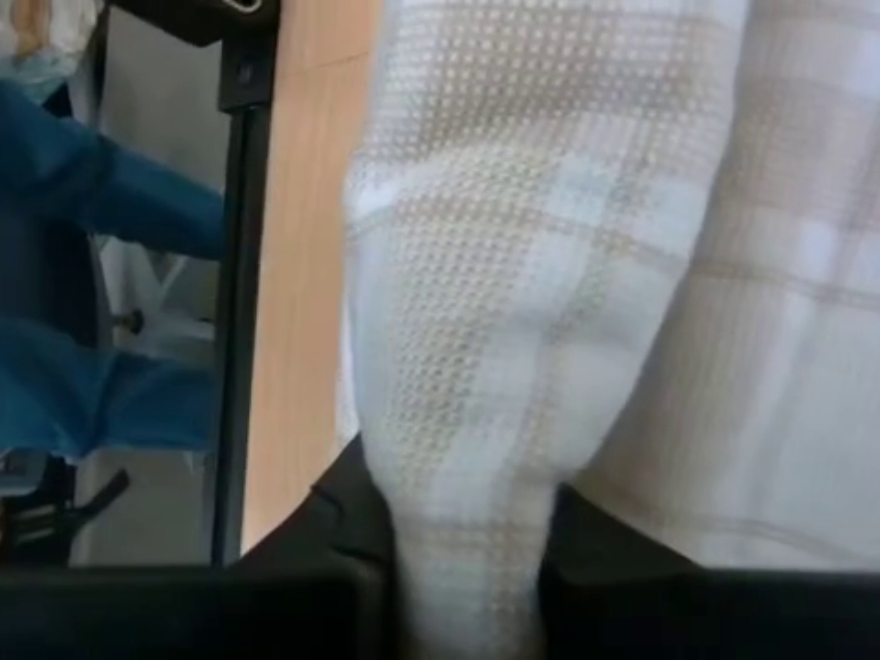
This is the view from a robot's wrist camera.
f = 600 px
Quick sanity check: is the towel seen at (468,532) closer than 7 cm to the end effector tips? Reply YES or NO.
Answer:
YES.
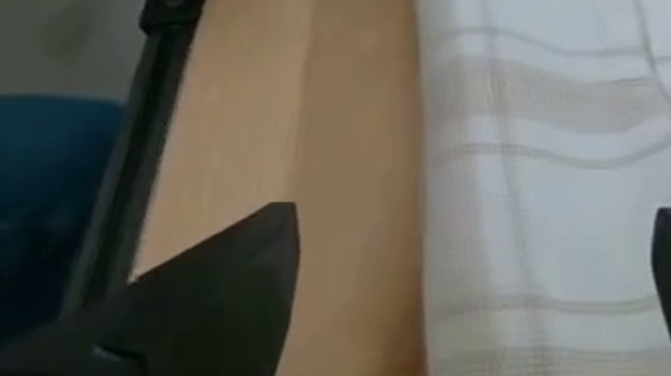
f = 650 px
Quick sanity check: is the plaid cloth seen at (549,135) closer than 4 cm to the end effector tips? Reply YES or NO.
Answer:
NO.
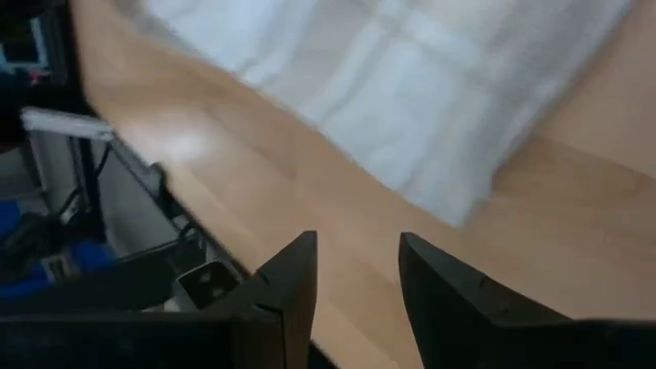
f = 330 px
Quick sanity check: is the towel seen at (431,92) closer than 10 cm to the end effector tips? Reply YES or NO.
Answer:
YES.
